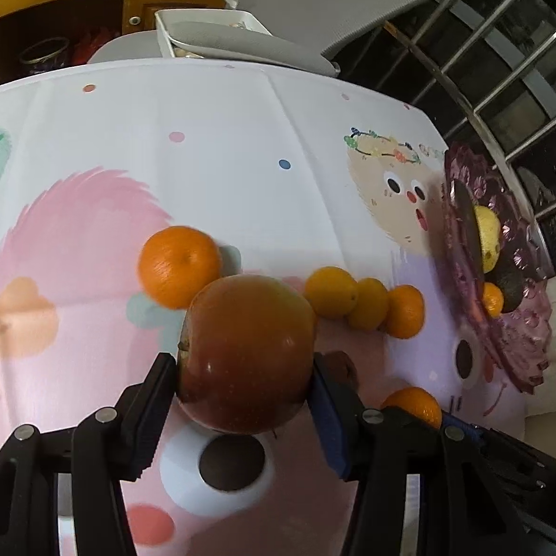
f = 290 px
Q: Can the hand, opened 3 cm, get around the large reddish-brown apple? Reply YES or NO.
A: NO.
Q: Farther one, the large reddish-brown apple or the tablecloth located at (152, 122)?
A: tablecloth
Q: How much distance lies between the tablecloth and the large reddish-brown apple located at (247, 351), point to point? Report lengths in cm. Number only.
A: 20.5
